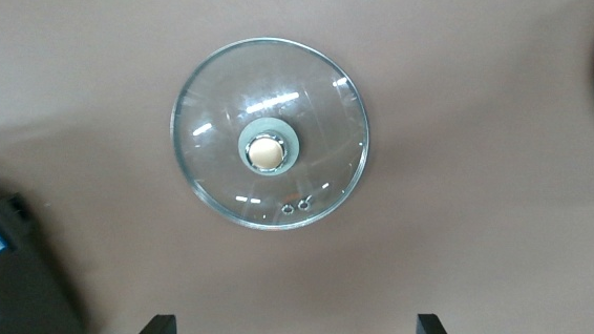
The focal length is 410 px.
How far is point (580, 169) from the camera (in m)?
0.517
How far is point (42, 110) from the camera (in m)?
0.490
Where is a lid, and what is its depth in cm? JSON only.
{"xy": [270, 146], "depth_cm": 44.5}
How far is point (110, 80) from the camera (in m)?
0.479
